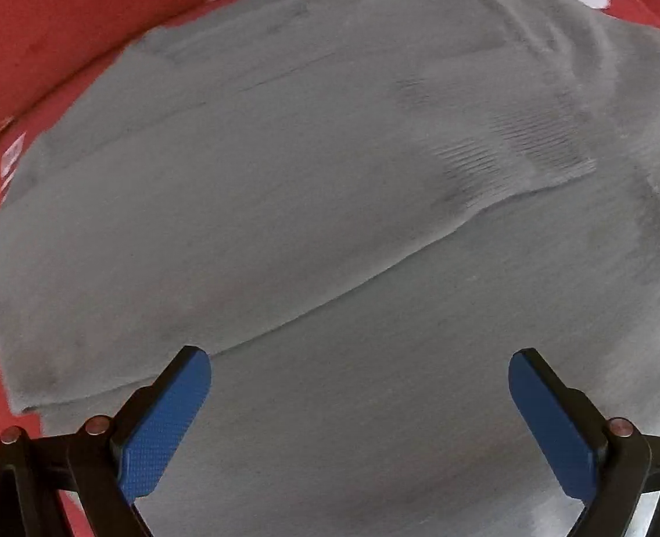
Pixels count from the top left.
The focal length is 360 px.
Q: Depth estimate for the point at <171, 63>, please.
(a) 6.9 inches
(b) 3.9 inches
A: (a)
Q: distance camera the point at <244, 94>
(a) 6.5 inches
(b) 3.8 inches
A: (a)
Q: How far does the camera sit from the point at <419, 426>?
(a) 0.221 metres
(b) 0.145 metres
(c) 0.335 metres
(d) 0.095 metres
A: (b)
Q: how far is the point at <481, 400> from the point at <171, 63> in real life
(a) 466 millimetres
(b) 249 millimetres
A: (b)
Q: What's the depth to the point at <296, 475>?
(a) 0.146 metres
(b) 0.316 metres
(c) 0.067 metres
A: (a)
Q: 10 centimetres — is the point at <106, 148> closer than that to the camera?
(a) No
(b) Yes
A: (a)
